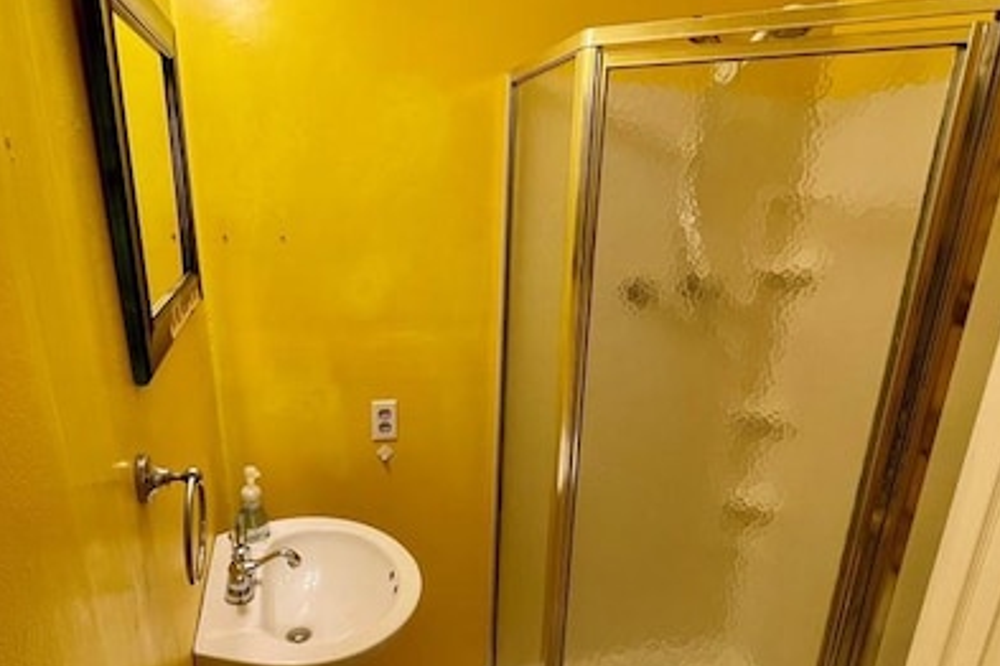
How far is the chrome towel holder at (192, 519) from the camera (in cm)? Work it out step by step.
Endpoints: (178, 469), (189, 585)
True size ≈ 20.3 cm
Apparent size = √((189 - 178)² + (585 - 469)²) = 117 px
Focal length ≈ 650 px
Depth = focal length · true size / apparent size = 650 · 20.3 / 117 = 112.8 cm
